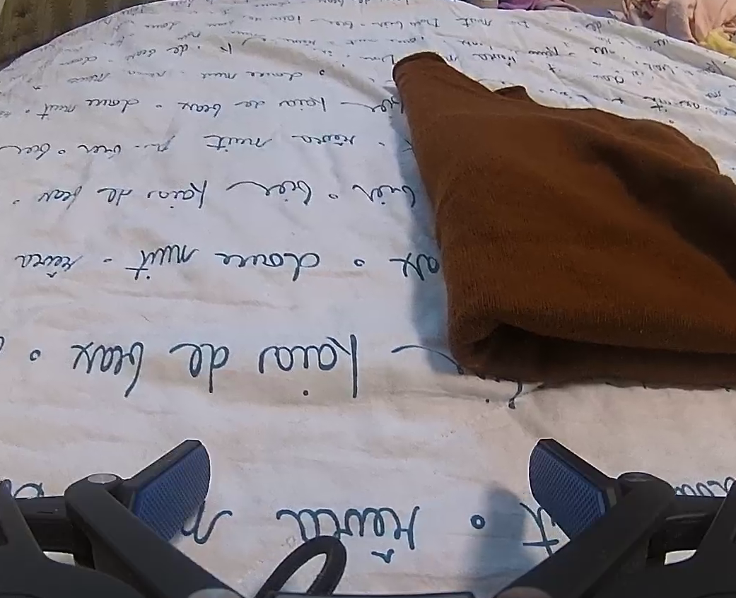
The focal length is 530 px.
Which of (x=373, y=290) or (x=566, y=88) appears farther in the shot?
(x=566, y=88)

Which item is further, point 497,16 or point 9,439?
point 497,16

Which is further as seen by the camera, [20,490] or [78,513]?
[20,490]

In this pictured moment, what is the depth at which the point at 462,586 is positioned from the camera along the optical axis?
5.43 inches

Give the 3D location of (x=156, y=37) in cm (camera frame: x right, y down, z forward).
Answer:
(-23.1, -28.9, 49.8)

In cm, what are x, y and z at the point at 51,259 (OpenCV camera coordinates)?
(-16.4, -2.2, 24.0)

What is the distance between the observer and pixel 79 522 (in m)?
0.078

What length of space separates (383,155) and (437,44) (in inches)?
10.68

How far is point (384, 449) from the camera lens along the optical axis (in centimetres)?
17.4

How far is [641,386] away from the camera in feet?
0.631

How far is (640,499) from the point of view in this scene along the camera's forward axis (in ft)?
0.275

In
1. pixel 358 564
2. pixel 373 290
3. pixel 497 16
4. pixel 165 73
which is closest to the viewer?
pixel 358 564

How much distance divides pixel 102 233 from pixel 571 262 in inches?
9.13

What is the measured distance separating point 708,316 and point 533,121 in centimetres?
16.3

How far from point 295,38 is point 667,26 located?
0.742 meters

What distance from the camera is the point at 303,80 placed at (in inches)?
16.77

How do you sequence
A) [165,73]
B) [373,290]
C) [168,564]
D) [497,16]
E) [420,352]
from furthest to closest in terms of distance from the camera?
[497,16], [165,73], [373,290], [420,352], [168,564]

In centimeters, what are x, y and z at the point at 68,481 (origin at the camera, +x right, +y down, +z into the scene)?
(-10.2, 6.1, 15.2)

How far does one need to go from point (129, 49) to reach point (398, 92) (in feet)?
1.009

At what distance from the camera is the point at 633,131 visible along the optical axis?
0.998 feet

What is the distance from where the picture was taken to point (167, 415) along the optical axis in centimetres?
17.7

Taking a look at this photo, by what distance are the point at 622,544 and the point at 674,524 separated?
0.020 meters

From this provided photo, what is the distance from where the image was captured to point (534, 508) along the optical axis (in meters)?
0.158
